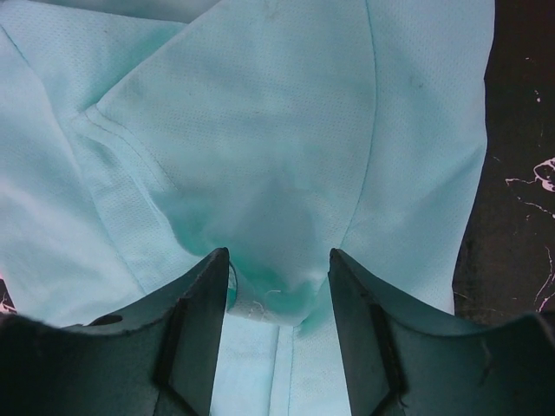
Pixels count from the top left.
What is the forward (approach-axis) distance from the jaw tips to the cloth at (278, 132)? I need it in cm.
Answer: 4.7
